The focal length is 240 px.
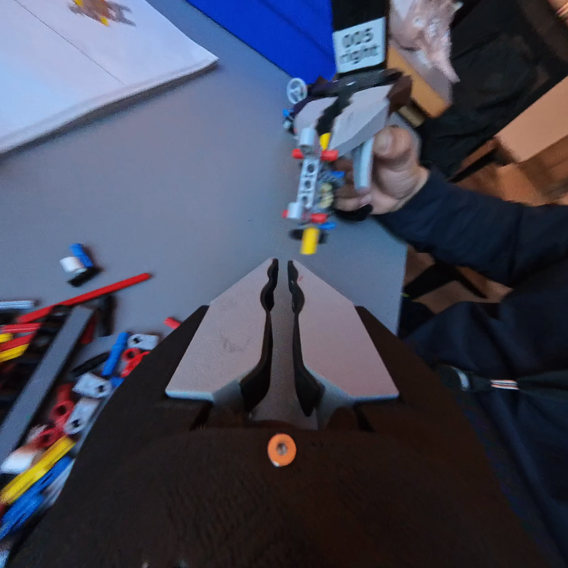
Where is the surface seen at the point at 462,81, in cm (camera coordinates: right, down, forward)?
(64.6, -73.1, 86.2)

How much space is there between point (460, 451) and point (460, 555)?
0.066 feet

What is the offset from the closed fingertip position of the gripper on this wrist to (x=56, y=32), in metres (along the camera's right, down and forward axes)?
(-0.184, -0.188, 0.040)

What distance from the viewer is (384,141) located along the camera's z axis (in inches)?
7.16

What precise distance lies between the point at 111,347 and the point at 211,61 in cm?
31.6

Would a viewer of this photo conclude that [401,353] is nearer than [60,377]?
Yes

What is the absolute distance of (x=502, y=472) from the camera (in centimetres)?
20.0

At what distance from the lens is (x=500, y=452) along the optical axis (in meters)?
0.208

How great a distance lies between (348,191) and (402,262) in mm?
141

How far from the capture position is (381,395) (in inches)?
2.53

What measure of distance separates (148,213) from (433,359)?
32.9cm

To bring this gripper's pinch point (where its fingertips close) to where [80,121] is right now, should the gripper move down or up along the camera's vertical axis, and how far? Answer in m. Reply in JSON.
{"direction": "up", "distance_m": 0.106}

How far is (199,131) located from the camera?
234 millimetres

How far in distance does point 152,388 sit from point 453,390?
28.5cm

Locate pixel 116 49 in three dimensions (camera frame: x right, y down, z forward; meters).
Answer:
(-0.152, -0.213, 0.216)

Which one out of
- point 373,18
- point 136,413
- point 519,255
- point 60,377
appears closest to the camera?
point 136,413

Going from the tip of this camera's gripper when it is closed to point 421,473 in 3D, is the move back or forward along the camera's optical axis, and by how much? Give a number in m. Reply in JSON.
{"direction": "back", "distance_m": 0.106}

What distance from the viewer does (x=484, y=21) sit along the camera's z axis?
3.000ft

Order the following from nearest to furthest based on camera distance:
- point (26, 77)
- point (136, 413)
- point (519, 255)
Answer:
point (136, 413) → point (26, 77) → point (519, 255)

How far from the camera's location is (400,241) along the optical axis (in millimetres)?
335

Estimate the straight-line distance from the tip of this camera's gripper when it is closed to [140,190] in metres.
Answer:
0.127

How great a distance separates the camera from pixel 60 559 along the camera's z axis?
0.123ft

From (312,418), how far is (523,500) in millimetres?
183

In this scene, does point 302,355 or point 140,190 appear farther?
point 140,190

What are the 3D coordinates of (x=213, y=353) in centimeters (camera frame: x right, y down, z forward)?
(-2.2, 2.2, 7.5)

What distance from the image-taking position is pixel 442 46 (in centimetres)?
56.5

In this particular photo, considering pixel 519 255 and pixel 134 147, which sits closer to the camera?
pixel 134 147
